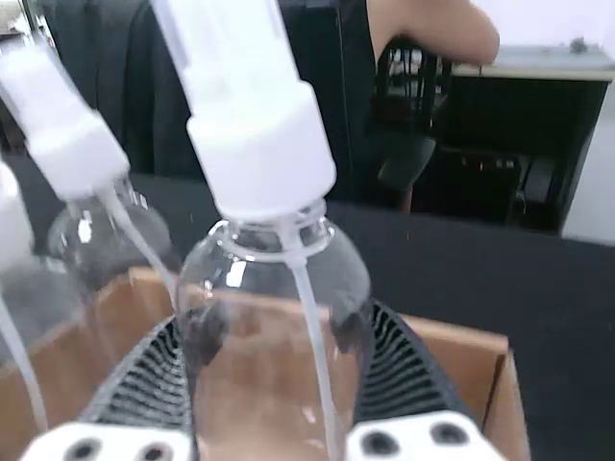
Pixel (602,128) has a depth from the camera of 118.9 cm.
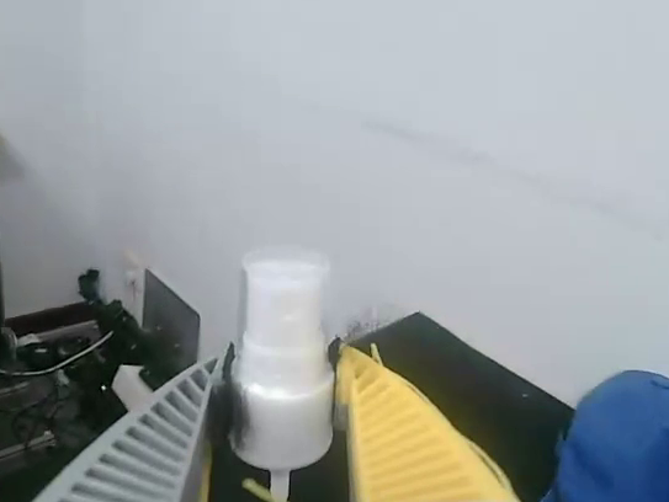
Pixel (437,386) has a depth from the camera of 68.9 cm.
